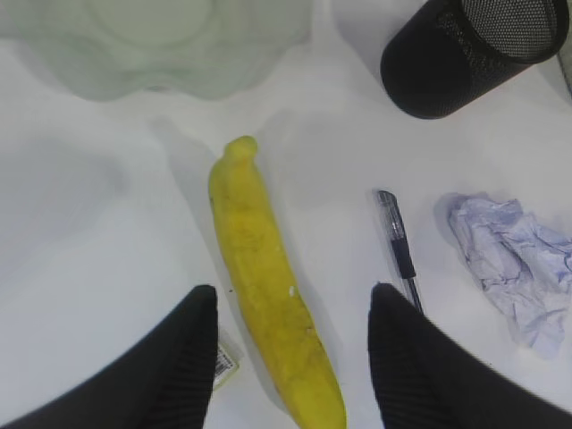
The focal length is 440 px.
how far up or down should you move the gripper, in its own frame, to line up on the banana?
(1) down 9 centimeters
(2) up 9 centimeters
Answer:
(1) down 9 centimeters
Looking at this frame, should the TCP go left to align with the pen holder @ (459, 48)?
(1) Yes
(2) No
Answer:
(2) No
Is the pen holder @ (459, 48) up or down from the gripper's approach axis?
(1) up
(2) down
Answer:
(1) up
